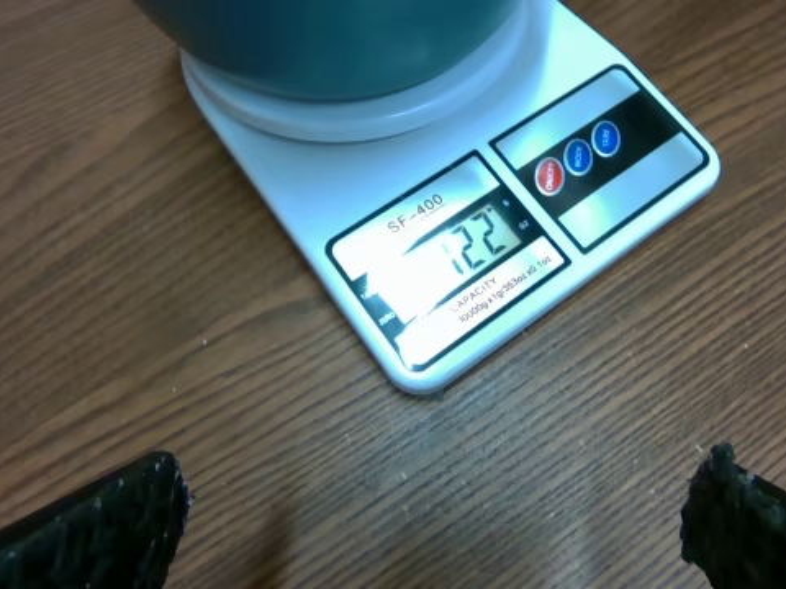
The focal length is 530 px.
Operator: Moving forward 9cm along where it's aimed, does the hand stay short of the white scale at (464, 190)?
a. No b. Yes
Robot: b
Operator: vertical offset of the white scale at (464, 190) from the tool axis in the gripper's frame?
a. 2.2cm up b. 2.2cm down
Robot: a
